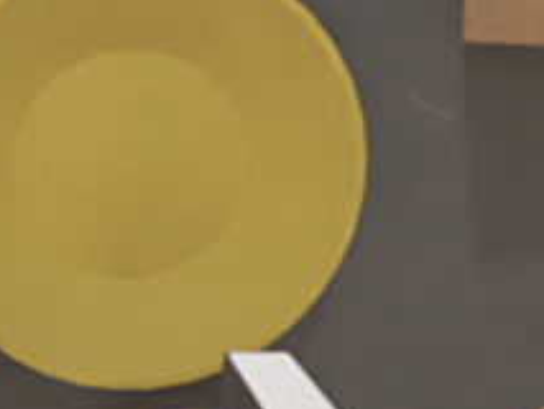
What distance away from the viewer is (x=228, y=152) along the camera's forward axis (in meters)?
0.244

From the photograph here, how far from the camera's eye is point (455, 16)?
0.263 m

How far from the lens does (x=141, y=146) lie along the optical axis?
23.2 centimetres

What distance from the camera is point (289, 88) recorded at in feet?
0.766

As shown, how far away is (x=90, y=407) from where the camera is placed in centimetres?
25.8

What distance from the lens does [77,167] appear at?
226mm

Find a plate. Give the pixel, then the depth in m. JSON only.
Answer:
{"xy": [136, 164], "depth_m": 0.233}
